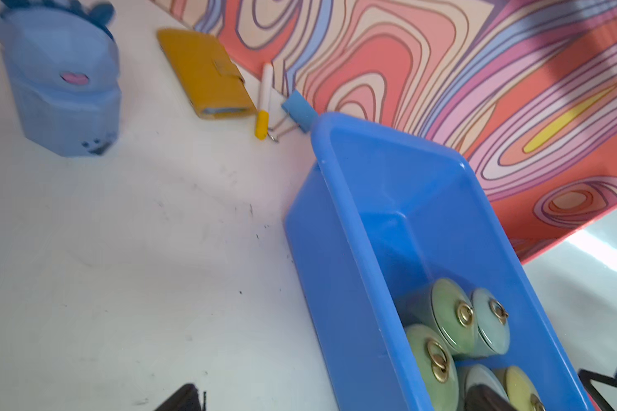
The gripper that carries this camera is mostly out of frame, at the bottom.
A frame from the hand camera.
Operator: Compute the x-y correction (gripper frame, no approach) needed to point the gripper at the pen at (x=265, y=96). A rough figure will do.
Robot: 9cm to the left; 8cm up
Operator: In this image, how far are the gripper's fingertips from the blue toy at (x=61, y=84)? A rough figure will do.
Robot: ~24cm
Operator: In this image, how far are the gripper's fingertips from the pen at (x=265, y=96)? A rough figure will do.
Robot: ~38cm
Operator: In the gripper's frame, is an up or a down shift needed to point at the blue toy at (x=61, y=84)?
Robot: up
